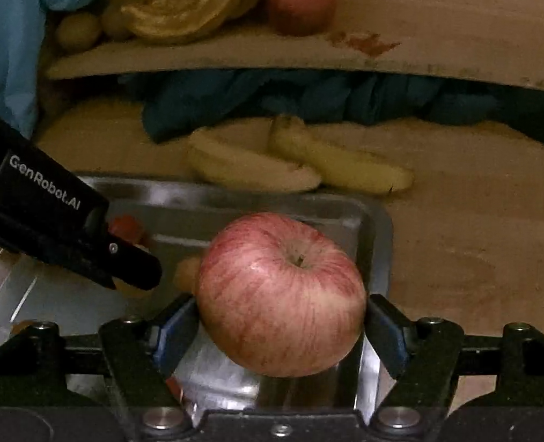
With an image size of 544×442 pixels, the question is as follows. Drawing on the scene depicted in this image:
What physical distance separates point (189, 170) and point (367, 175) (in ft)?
0.50

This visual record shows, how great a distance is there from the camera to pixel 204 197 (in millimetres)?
298

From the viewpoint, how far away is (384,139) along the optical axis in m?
0.33

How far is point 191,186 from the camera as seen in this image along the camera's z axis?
11.82 inches

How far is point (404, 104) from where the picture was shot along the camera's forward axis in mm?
327

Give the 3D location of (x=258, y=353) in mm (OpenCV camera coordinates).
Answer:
(-4, 42, 122)

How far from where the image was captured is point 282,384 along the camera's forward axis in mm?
201

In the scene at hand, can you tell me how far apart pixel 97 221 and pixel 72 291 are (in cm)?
14.4

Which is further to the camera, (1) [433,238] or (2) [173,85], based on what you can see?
(2) [173,85]

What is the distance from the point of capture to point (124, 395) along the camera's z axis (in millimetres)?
63

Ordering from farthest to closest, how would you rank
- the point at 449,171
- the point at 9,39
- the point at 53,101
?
the point at 53,101, the point at 9,39, the point at 449,171

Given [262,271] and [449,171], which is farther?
[449,171]

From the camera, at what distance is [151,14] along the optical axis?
355mm

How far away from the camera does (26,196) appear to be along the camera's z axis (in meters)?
0.12

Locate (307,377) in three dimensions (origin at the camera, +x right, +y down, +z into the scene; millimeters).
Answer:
(19, 84, 201)

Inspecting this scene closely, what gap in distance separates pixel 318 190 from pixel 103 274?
0.16 meters

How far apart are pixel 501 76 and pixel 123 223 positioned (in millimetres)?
317

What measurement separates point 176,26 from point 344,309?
33.3 cm

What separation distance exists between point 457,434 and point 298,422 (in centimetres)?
2.5

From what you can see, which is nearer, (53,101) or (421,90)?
(421,90)

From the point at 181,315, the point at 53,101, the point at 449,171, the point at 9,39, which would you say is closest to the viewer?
the point at 181,315

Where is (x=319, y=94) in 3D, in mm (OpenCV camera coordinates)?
(42, -113, 344)

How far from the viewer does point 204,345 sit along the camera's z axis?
8.76 inches
